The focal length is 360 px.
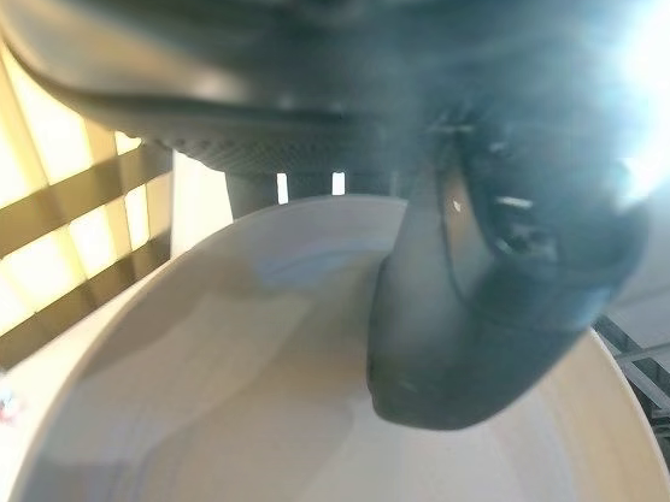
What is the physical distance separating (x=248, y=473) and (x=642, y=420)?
0.132 meters

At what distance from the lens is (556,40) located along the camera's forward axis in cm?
5.6

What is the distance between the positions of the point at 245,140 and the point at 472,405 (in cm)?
6.7

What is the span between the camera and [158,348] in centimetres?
8.2

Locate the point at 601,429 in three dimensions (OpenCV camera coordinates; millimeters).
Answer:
(94, 63, 121)

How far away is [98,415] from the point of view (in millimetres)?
75

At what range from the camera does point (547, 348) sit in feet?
0.189

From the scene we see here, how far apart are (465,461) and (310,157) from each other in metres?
0.103

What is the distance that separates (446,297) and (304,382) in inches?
2.15

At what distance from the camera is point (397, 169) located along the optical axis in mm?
70

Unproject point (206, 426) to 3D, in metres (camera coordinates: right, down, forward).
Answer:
(-0.030, 0.041, 0.086)

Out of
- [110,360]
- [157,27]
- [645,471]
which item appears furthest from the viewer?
[645,471]

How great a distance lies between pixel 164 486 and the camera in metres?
0.078

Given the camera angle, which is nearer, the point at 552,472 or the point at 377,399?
the point at 377,399

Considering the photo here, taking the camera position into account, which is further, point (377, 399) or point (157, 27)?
point (377, 399)

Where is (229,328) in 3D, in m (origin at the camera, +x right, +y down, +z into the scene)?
(-0.026, 0.019, 0.091)

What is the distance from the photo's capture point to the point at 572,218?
4.9cm

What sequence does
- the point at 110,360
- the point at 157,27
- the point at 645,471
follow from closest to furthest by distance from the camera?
the point at 157,27, the point at 110,360, the point at 645,471

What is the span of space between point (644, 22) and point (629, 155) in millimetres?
32

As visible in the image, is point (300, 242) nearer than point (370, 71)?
No

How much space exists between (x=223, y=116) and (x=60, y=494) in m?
0.076

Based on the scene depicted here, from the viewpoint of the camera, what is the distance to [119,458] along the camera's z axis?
7.6 centimetres

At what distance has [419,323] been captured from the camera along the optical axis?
0.066 meters
